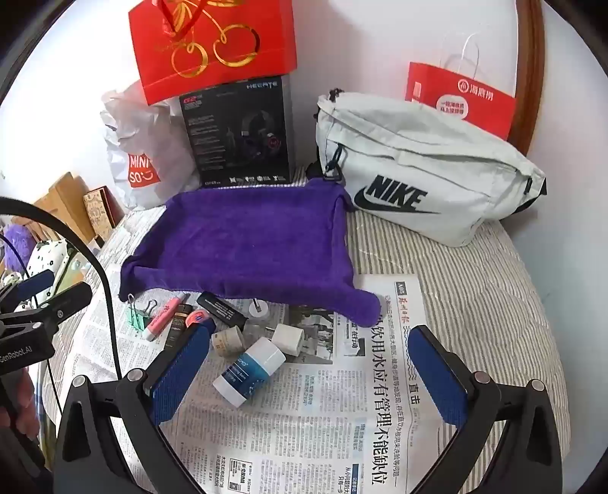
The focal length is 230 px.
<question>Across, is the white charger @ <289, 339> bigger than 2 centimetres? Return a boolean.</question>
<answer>True</answer>
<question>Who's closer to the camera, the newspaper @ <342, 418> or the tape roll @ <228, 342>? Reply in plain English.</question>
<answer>Of the newspaper @ <342, 418> and the tape roll @ <228, 342>, nearest the camera position is the newspaper.</answer>
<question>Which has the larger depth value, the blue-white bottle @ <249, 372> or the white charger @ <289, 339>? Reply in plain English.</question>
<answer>Of the pair the blue-white bottle @ <249, 372> and the white charger @ <289, 339>, the one farther out is the white charger.</answer>
